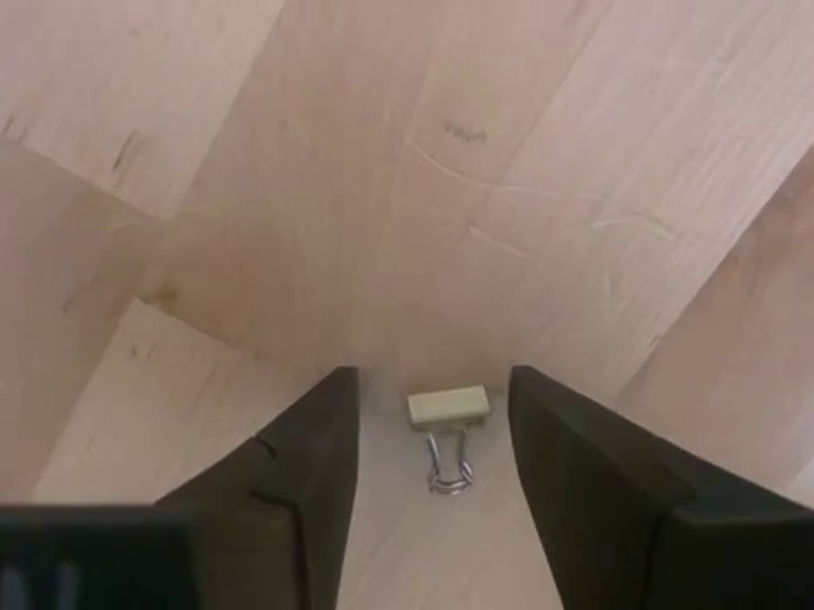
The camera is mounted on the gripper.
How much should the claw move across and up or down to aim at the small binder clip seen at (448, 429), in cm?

right 0.4 cm / down 0.5 cm

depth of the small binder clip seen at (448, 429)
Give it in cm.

10.8 cm

